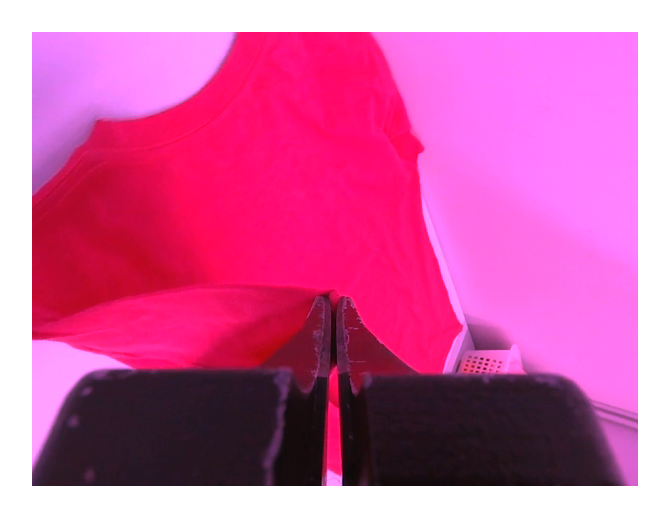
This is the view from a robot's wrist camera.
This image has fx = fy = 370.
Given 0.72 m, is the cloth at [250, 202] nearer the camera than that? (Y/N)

Y.

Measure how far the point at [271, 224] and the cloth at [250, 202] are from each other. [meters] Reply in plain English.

Approximately 0.030 m.

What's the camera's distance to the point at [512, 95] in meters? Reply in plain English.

I'd say 0.371 m.

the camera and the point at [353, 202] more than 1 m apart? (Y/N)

N.

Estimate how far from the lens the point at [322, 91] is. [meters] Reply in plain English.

0.360 m from the camera.

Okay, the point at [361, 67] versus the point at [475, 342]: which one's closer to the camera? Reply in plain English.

The point at [361, 67] is closer to the camera.

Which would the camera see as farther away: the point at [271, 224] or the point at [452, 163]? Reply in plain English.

Looks like the point at [452, 163].

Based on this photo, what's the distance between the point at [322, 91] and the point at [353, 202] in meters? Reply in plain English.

Best guess: 0.124 m.

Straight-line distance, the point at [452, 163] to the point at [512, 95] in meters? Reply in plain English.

I'd say 0.123 m.

